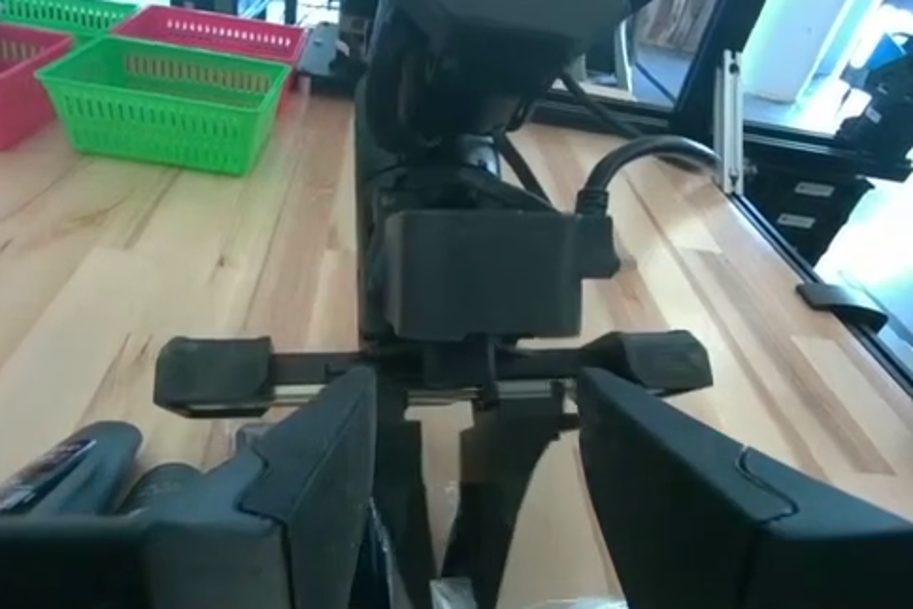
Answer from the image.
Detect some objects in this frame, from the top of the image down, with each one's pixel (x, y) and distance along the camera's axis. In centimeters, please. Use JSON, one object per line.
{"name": "red plastic basket", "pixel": [219, 32], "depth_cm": 58.5}
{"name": "green plastic basket", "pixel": [155, 102], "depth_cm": 40.8}

